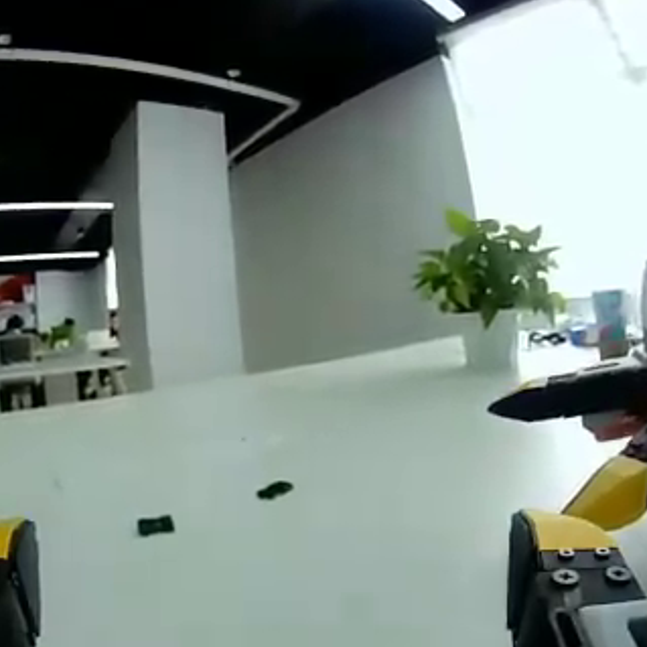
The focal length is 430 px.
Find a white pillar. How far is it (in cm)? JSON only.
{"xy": [165, 173], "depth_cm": 267.6}
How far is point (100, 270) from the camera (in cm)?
505.8
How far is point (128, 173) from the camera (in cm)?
269.7
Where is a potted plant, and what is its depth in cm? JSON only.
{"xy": [489, 274], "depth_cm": 82.3}
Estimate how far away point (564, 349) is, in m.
0.960
